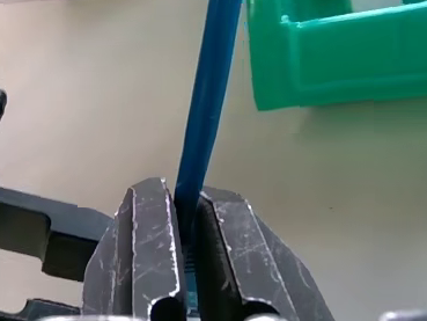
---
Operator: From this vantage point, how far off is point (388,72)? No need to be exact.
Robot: 16 cm.
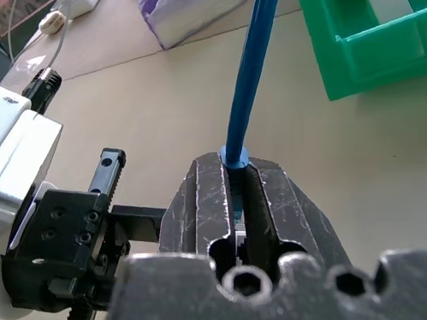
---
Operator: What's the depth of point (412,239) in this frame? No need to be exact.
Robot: 14 cm.
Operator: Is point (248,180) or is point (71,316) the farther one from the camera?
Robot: Point (71,316).
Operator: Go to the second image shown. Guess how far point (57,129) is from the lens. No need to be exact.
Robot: 12 cm.
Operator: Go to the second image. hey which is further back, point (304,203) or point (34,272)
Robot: Point (34,272).
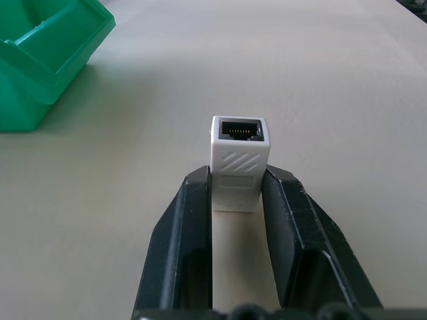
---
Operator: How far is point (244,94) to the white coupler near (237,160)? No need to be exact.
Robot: 10 cm.
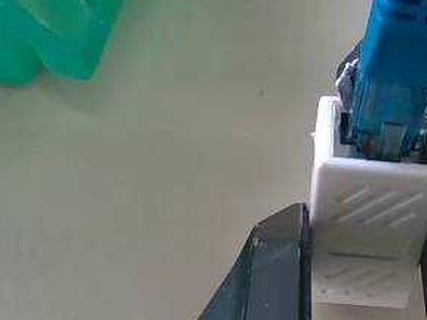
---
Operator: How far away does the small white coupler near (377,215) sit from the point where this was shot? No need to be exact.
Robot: 9 cm.
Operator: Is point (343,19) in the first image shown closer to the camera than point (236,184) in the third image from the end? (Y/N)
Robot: N.
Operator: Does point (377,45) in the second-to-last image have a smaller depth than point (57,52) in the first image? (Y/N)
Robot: Y.
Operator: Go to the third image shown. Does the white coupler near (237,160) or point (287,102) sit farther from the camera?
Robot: Point (287,102).
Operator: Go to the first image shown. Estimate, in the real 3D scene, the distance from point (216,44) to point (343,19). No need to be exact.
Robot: 9 cm.
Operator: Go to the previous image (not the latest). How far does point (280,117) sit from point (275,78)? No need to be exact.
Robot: 5 cm.
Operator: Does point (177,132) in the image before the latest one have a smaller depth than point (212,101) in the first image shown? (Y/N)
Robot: N.
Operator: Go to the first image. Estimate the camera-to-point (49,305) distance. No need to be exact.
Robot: 11 cm.
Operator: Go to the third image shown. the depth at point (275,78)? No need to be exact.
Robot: 20 cm.
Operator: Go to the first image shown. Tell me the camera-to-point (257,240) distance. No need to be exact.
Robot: 8 cm.
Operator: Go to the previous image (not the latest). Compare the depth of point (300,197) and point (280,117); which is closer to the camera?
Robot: Point (300,197).
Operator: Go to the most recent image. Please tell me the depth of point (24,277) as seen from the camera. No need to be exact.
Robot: 12 cm.
